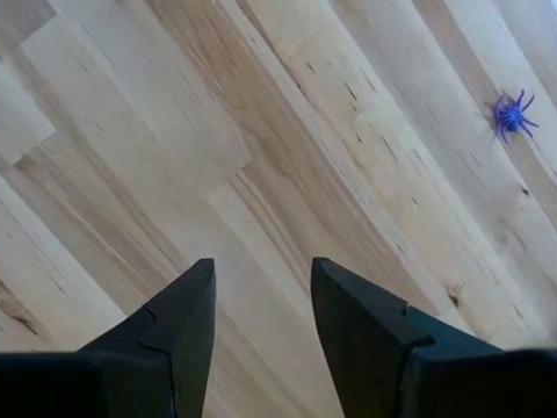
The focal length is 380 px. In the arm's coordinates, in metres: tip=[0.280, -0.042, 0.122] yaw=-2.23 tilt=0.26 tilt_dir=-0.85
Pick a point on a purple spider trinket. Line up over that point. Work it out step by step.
Purple spider trinket: at (508, 112)
Spot straight below the gripper: (239, 215)
Gap right in the picture ≈ 0.182 m
Gap up in the picture ≈ 0.067 m
Picture right, in the arm's axes = (cos(yaw), sin(yaw)) = (cos(-2.23), sin(-2.23)) = (-0.612, -0.790)
Picture up, in the arm's axes = (-sin(yaw), cos(yaw)) = (0.790, -0.612)
Move = gap right × picture right + gap up × picture up = 0.182 × (-0.612, -0.790) + 0.067 × (0.790, -0.612) = (-0.058, -0.185) m
Goal = tip + move = (0.280, -0.042) + (-0.058, -0.185) = (0.222, -0.227) m
Length of the move = √((-0.058)² + (-0.185)²) = 0.194 m
Lined up before moving (within 0.02 m)? 0.194 ≥ 0.02, so no
